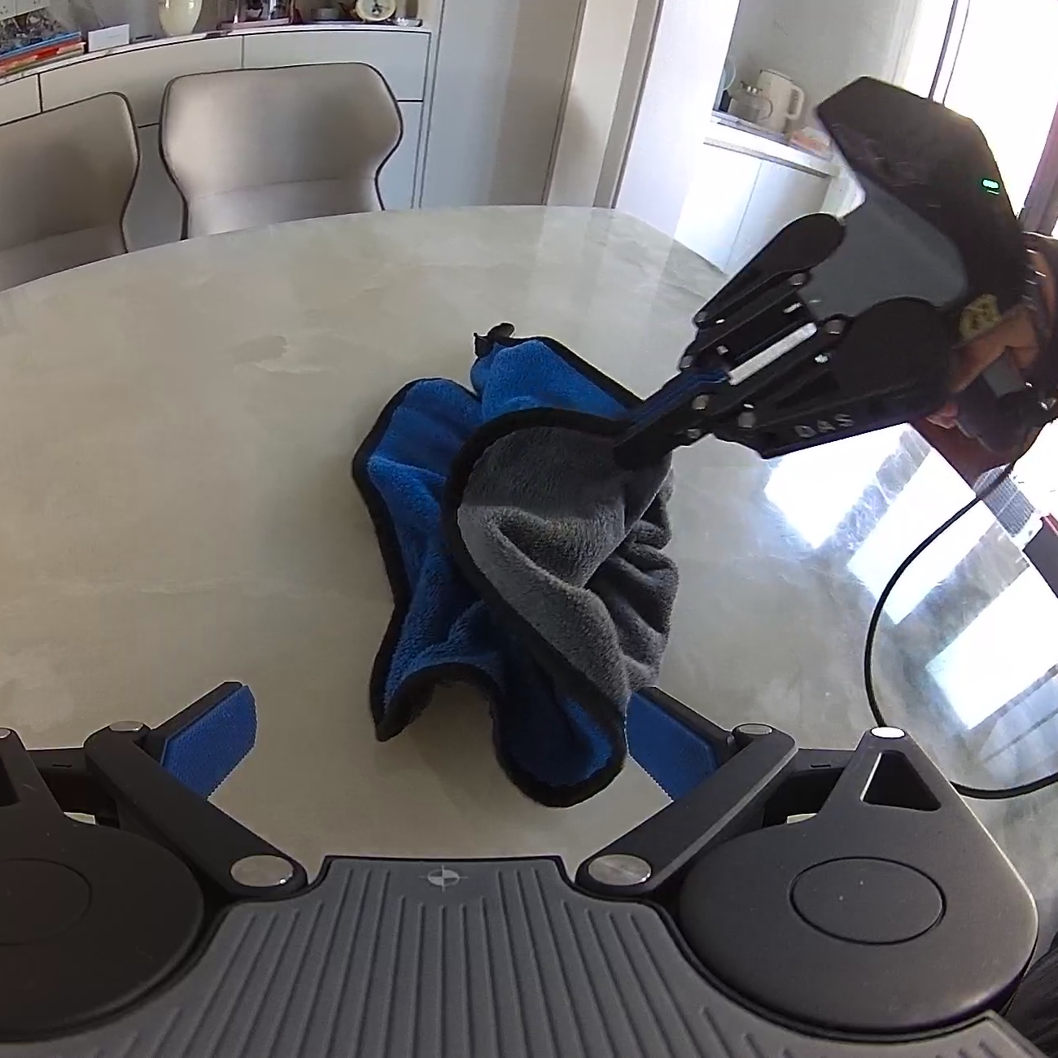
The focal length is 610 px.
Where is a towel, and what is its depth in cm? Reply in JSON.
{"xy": [530, 570], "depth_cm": 20.4}
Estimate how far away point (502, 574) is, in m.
0.207
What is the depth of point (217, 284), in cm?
43.9
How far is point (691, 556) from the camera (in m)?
0.299
